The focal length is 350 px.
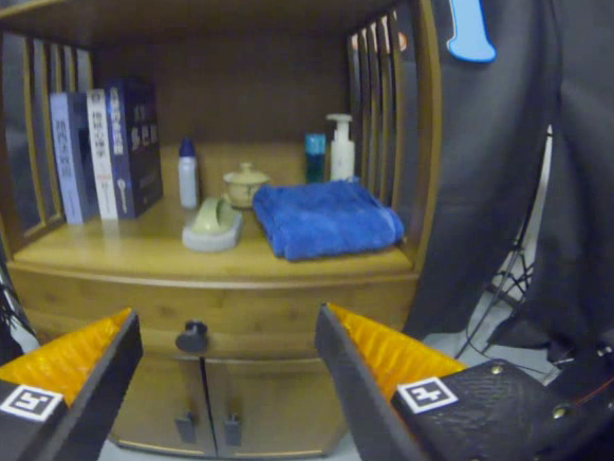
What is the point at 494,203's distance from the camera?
879 mm

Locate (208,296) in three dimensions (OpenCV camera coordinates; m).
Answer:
(-0.108, 0.088, 0.376)

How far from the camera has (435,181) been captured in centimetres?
37.3

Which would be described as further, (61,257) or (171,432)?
(171,432)

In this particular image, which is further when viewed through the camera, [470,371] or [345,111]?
[345,111]

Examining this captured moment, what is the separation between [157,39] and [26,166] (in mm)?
444

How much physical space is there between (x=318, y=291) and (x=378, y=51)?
40.0 centimetres

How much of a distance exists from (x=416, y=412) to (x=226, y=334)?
36.6 centimetres

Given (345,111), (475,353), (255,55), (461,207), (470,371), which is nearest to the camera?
(470,371)

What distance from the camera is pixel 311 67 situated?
612 mm

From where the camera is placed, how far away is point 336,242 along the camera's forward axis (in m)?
0.422

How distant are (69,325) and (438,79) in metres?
0.581

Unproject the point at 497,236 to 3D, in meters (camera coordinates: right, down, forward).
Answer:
(0.605, 0.043, 0.971)

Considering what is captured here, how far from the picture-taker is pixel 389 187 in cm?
50.8

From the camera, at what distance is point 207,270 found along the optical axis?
392mm

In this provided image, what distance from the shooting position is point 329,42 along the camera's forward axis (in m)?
0.595

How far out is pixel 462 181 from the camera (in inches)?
32.33

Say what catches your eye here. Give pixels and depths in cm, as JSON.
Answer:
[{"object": "countertop", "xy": [136, 251], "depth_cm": 41.9}, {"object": "pale soap dish", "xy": [212, 224], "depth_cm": 43.6}, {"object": "folded blue towel", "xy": [327, 217], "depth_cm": 43.7}, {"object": "dark round knob", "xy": [191, 337], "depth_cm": 36.3}, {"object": "small lidded jar", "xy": [244, 184], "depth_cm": 57.0}, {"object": "wooden cabinet", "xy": [210, 108], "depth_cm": 61.6}]
